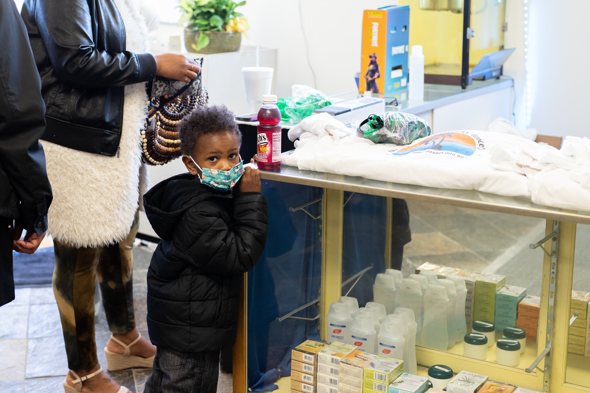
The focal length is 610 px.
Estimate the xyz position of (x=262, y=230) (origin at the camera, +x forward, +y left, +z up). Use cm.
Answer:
(151, 8, -8)

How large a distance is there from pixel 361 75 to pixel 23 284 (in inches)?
78.6

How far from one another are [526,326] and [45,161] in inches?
50.6

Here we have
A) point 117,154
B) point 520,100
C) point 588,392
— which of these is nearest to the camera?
point 588,392

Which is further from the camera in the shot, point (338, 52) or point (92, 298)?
point (338, 52)

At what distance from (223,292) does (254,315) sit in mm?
203

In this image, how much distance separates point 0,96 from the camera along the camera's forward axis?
1254mm

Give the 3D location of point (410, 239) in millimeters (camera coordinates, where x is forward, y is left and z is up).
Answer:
(1816, -343, -128)

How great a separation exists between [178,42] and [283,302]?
2.19m

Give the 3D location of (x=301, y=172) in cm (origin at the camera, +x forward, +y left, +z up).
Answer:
(154, -2, 6)

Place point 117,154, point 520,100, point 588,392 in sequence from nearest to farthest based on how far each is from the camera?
1. point 588,392
2. point 117,154
3. point 520,100

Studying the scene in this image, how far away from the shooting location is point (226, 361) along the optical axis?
2281 millimetres

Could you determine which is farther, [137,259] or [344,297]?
[137,259]

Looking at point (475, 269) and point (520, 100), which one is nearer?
point (475, 269)

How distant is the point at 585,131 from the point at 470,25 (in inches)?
33.1

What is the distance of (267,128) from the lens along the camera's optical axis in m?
1.53

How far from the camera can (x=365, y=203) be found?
180 cm

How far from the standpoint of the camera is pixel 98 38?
175 cm

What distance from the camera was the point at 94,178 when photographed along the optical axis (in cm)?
179

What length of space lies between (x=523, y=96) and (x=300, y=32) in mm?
1364

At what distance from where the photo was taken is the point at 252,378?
5.82ft

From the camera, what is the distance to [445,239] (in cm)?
176

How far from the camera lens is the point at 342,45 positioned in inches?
141
